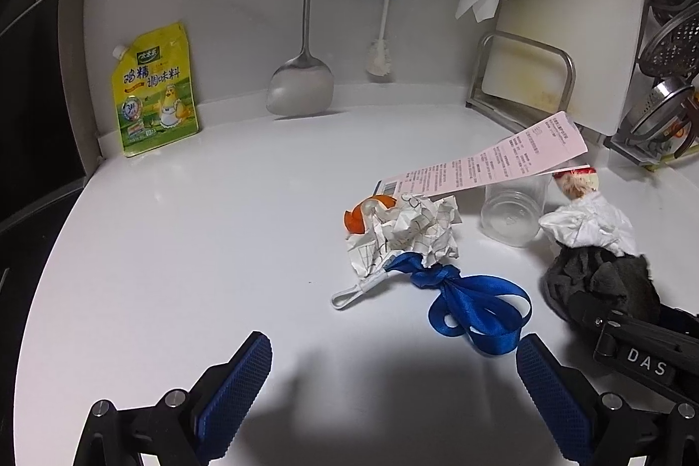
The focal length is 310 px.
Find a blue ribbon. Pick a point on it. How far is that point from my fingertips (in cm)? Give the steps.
Where the fingertips would meet: at (393, 329), depth: about 13.1 cm
Blue ribbon: at (473, 309), depth: about 16.9 cm
Forward = object depth - fingertip depth = 16.9 - 13.1 = 3.8 cm
Right of the fingertips: about 4.5 cm
Down from the fingertips: about -0.1 cm
Distance = sqrt(forward^2 + right^2 + down^2) = sqrt(3.8^2 + 4.5^2 + (-0.1)^2) = 5.9 cm
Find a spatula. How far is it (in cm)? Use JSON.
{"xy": [302, 79], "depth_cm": 34.7}
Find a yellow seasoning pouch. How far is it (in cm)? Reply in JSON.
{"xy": [154, 89], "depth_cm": 28.3}
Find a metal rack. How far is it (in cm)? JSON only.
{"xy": [570, 85], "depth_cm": 33.6}
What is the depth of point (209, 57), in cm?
31.3
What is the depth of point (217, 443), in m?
0.061
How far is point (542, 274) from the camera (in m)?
0.224
